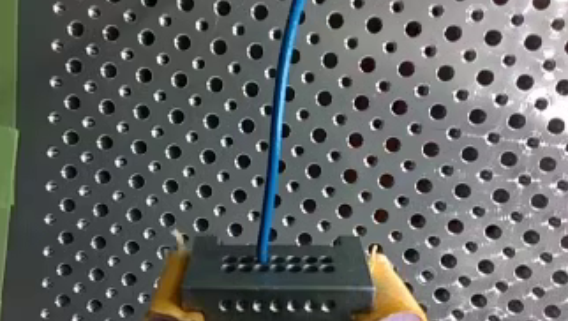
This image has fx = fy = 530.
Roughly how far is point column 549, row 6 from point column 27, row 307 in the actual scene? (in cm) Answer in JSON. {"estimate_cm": 33.8}
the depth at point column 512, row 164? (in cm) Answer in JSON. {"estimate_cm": 28.8}
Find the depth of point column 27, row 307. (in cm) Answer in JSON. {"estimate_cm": 32.0}
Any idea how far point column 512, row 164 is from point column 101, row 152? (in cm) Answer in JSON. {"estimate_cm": 22.7}
